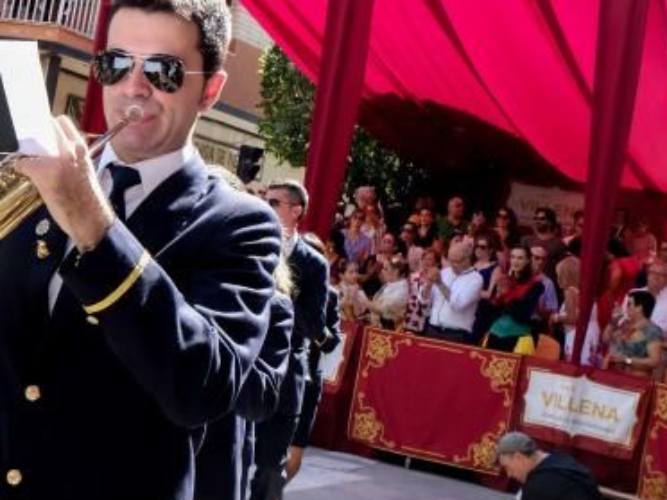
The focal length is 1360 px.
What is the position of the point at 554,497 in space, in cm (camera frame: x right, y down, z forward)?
(122, 137, 775)

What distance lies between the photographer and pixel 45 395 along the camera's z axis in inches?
92.2

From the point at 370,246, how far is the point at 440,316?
3006 millimetres

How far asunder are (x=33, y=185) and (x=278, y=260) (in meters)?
0.56

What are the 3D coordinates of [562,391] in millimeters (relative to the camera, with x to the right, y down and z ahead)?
(1773, 1098, 10822)

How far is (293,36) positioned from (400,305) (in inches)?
144

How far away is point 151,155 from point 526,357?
8.78 m

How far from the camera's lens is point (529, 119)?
16242mm

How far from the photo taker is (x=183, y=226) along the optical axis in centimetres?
244

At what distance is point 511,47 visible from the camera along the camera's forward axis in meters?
13.6

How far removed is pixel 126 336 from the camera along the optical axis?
6.95ft

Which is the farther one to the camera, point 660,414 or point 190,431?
point 660,414

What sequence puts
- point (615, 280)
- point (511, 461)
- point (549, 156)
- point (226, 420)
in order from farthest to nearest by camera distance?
point (549, 156), point (615, 280), point (511, 461), point (226, 420)

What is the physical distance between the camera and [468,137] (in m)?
18.7

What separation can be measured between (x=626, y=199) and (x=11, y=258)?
1823 centimetres

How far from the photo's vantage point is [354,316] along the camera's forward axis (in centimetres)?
1234

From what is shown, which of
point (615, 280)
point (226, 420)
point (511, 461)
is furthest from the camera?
point (615, 280)

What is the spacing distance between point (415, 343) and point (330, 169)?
1803 millimetres

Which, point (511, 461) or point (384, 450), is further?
point (384, 450)

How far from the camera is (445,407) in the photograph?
11398mm

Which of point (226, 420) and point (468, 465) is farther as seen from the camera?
point (468, 465)

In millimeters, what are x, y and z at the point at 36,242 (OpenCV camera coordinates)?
(-526, -12, 2377)

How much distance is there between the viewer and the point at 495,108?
1652cm
